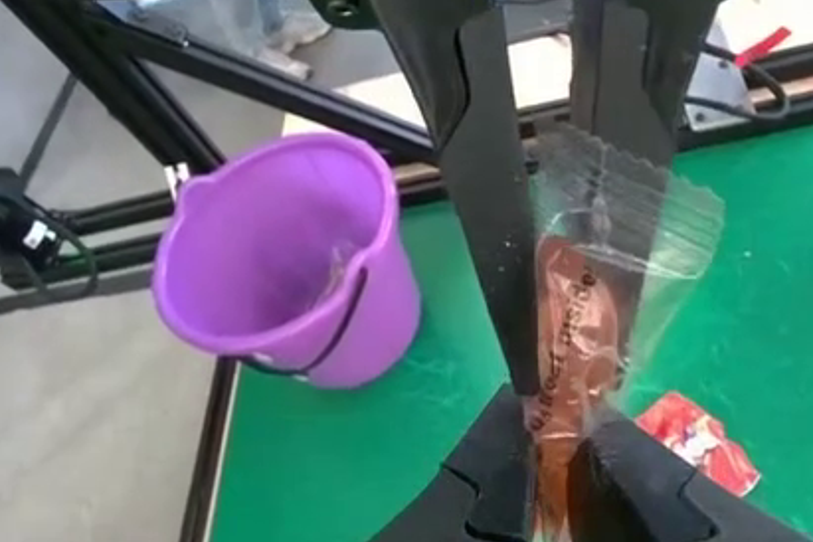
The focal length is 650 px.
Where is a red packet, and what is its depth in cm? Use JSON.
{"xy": [675, 420], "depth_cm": 40.1}
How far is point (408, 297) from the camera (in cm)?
45.3
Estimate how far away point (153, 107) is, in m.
0.47
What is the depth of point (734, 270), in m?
0.46
